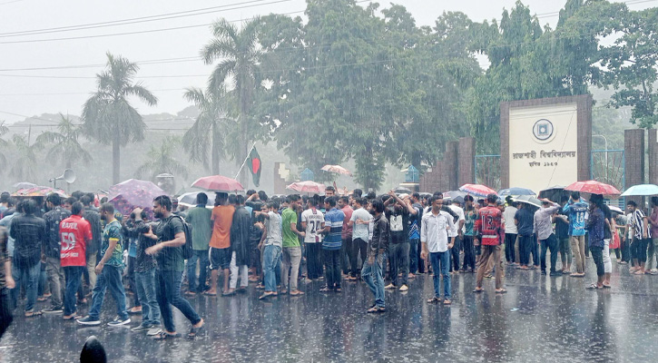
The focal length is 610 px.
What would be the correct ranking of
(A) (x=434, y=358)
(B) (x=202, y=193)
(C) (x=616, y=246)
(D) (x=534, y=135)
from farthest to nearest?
(D) (x=534, y=135) → (C) (x=616, y=246) → (B) (x=202, y=193) → (A) (x=434, y=358)

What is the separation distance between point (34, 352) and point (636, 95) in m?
30.1

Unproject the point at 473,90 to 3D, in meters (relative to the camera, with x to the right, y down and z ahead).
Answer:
(7.83, -4.95, 33.28)

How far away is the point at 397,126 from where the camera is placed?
38.4 metres

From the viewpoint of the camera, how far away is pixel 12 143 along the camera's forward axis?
6800 cm

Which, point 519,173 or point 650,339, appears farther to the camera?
point 519,173

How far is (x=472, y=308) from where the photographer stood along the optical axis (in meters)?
10.2

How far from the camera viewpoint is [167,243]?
25.8 feet

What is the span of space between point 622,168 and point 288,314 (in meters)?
20.2

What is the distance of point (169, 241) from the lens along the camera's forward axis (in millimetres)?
7918

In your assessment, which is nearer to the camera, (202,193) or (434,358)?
(434,358)

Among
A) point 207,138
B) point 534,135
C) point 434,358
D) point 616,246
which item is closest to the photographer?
point 434,358

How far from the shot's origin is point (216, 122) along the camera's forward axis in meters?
42.1

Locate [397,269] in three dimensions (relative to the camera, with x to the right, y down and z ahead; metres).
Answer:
(1.37, 1.76, 12.19)

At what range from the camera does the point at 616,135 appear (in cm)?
6469

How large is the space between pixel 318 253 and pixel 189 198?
16.5ft

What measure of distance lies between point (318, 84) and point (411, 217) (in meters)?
23.6

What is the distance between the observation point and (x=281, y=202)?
47.3 ft

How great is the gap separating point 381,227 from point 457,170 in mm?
20093

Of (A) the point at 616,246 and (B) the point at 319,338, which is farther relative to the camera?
(A) the point at 616,246

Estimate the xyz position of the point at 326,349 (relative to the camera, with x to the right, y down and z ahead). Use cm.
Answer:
(-3, 211, 770)

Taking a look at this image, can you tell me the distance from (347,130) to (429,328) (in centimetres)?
2673

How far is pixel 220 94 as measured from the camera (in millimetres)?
35719
